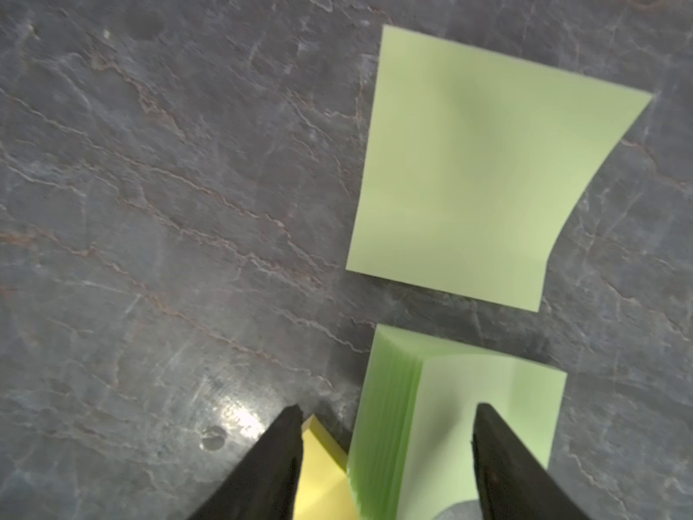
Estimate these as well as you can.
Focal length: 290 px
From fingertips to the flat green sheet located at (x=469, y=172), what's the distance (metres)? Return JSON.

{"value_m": 0.086}

